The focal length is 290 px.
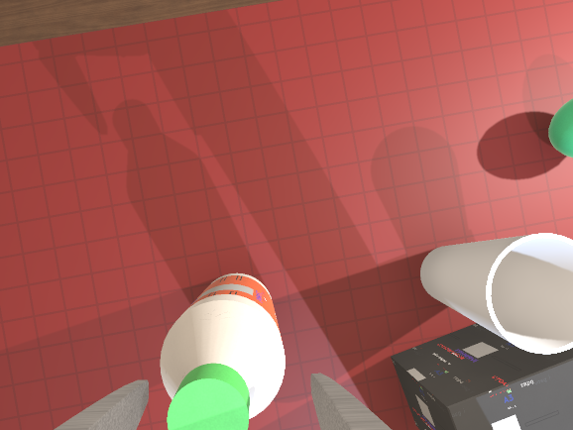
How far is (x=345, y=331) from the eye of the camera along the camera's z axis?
26.8 centimetres

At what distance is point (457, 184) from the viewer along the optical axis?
28.8 cm

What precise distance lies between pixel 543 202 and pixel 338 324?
8.72 inches

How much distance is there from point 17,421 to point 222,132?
1.039 ft

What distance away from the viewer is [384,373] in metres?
0.269

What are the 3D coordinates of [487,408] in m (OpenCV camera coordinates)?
(0.127, 0.124, 0.193)

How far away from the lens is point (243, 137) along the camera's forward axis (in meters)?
0.270

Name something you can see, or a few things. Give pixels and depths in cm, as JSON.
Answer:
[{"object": "box", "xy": [509, 408], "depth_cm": 19.5}, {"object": "bottle", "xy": [222, 348], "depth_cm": 12.6}, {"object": "cup", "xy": [525, 288], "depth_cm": 23.7}]

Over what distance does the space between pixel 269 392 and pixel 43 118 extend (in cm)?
29.6

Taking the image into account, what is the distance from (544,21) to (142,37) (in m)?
0.373

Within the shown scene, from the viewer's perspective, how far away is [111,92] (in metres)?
0.260

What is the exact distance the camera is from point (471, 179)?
29.0cm

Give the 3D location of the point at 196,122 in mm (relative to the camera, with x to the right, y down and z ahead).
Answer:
(-83, -84, 267)

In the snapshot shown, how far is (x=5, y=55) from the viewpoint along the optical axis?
252mm

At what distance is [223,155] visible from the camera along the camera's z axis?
267 millimetres
